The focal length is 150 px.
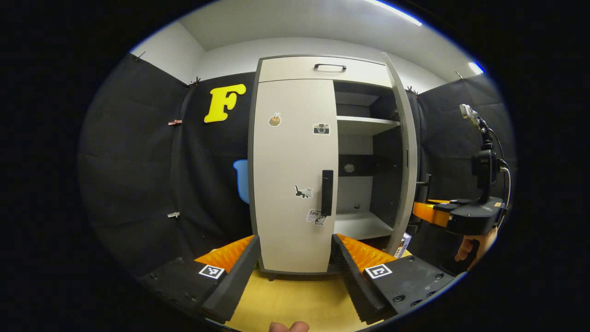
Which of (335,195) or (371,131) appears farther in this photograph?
(371,131)

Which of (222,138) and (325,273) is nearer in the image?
(325,273)

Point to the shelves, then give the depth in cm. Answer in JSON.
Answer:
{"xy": [366, 123], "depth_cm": 47.9}

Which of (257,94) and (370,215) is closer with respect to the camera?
(257,94)

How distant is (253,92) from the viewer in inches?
16.79

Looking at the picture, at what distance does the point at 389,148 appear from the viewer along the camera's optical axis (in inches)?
21.26

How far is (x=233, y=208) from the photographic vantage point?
882 millimetres

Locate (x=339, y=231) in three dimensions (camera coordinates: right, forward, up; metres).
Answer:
(0.164, 0.531, -0.283)

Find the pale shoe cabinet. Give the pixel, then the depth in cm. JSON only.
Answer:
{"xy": [295, 69], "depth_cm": 41.8}

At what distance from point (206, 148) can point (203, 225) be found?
0.615 m

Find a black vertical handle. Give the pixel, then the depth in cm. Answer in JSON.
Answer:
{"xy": [327, 192], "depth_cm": 40.2}

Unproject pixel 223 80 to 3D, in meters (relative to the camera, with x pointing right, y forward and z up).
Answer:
(-0.535, 0.783, 0.717)

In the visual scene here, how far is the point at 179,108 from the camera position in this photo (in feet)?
2.295

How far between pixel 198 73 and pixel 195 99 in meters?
0.332

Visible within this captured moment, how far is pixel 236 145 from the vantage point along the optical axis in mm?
840

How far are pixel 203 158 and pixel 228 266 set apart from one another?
92.7 cm

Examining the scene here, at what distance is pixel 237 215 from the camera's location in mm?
890

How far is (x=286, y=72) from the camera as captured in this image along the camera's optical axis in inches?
16.53

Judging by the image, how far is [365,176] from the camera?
2.432 ft

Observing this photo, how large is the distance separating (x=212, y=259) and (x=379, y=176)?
739mm
